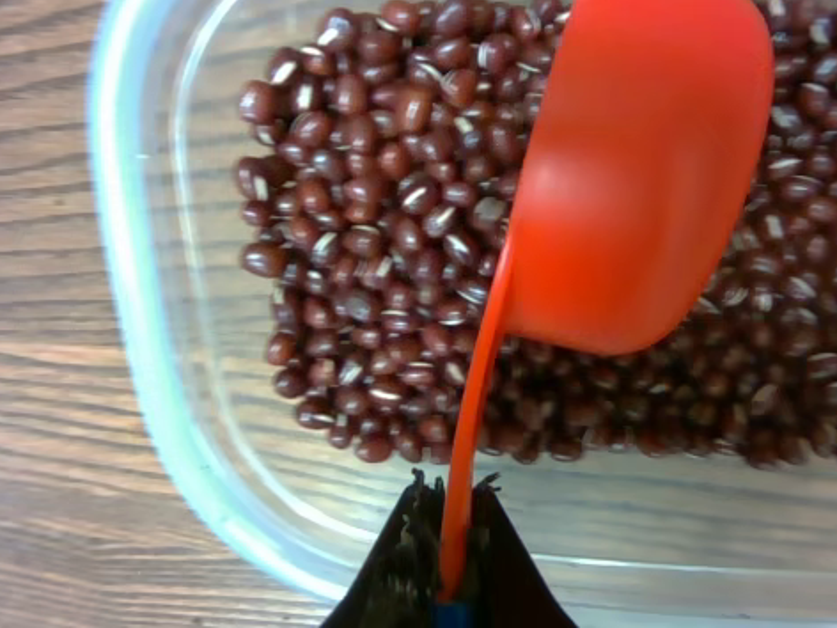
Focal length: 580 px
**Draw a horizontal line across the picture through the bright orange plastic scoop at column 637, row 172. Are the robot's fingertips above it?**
No.

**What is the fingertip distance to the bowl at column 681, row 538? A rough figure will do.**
99 mm.

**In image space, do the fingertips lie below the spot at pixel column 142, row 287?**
Yes.

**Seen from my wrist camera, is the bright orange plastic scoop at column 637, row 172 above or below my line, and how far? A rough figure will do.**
53 mm up.

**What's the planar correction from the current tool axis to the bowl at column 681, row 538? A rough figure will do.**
63 mm right, 58 mm down.

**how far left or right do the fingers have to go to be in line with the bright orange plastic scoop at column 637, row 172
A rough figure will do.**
27 mm right.

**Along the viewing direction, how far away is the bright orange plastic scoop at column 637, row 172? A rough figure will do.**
87 mm.

